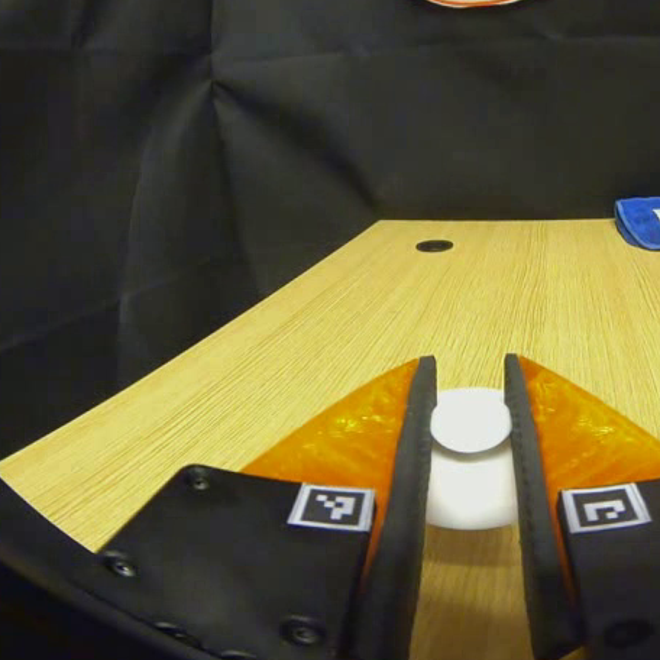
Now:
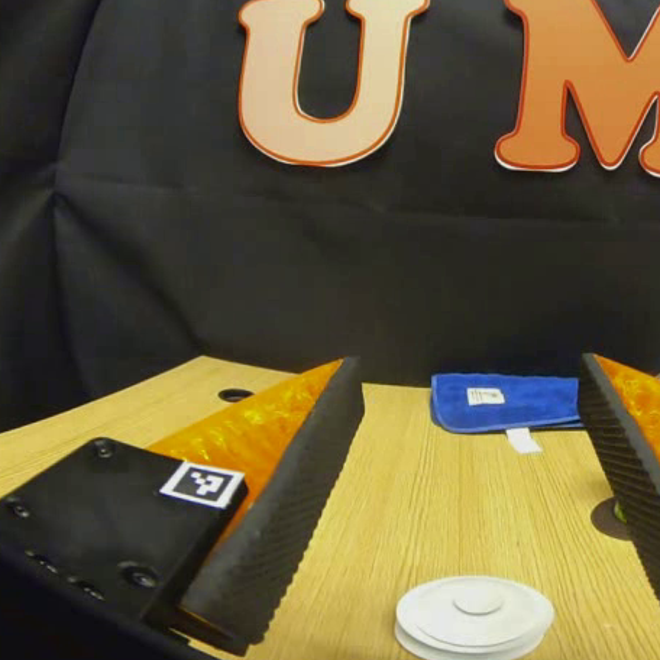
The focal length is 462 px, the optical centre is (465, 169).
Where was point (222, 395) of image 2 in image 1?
[420, 248]
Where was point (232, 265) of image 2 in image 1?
[414, 118]
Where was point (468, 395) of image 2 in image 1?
[656, 214]
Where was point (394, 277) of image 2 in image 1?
[579, 108]
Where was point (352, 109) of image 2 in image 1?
out of view
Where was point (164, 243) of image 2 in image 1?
[339, 109]
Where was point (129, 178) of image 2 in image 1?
[293, 52]
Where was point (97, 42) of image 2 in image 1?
out of view
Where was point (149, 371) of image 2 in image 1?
[329, 244]
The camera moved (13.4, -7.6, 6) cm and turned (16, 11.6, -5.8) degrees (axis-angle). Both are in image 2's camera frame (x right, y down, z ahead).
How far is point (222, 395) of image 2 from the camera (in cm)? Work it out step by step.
In image 1: (420, 248)
Lens distortion: too large to triangulate
Depth ≈ 51.5 cm
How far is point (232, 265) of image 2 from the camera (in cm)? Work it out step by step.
In image 1: (414, 118)
Lens distortion: too large to triangulate
Depth ≈ 64.6 cm
